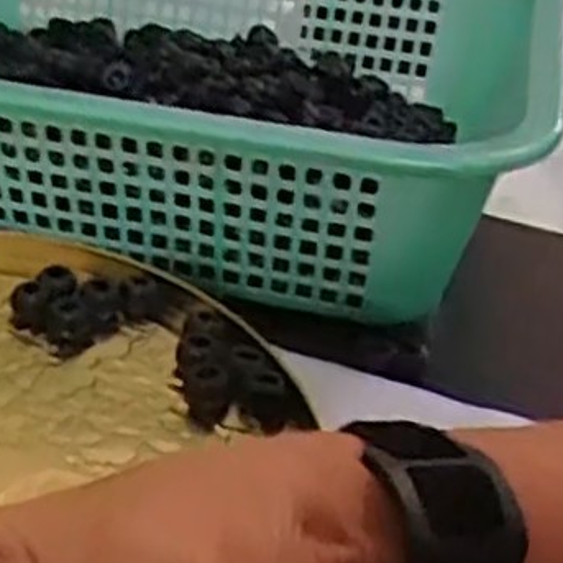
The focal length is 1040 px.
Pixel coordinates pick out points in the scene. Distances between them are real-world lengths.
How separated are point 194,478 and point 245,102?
0.39 meters

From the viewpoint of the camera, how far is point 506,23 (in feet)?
2.10

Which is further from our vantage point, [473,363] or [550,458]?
[473,363]

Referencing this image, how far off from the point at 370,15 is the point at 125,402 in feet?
1.19

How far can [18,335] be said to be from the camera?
0.42 meters

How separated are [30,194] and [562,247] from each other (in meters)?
0.28

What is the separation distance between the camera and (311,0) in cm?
66.7

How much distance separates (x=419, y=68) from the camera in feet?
2.24

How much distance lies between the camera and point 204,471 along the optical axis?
0.21m

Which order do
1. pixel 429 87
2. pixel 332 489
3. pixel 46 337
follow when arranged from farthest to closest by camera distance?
pixel 429 87 > pixel 46 337 > pixel 332 489

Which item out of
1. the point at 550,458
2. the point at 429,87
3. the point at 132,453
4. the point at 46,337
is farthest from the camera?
the point at 429,87

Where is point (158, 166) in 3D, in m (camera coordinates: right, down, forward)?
(-0.050, -0.047, 0.421)

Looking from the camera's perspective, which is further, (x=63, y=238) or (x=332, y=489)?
(x=63, y=238)

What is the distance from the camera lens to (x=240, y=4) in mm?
672

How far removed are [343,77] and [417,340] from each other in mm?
240

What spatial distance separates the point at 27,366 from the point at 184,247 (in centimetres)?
8.9

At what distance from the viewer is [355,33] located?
663 mm

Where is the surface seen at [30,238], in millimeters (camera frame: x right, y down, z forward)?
(-113, -19, 462)

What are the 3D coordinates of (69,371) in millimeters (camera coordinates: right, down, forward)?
(-83, 35, 400)

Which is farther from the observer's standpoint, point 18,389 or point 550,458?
point 18,389

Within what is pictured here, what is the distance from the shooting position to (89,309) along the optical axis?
420 mm

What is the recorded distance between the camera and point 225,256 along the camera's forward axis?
447mm

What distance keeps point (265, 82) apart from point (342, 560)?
1.306 ft
